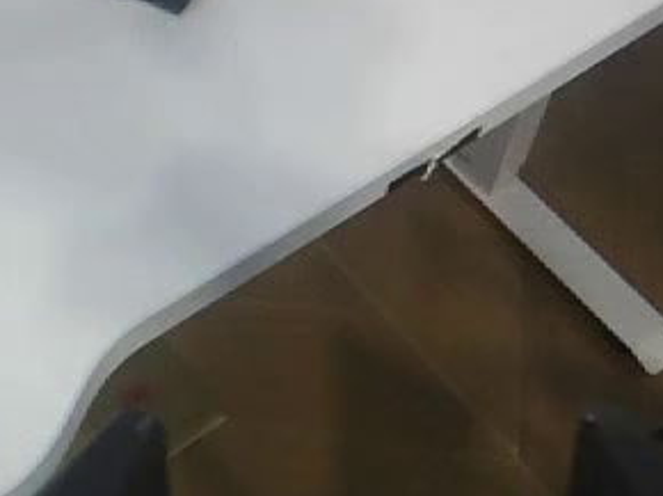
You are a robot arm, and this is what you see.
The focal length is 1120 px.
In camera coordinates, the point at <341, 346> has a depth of 129 cm.
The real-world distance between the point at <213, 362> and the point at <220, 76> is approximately 84 cm.
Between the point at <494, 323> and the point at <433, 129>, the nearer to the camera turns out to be the point at <433, 129>.
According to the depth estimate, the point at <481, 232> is 138 cm from the camera.
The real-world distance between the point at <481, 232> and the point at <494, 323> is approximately 13 cm.
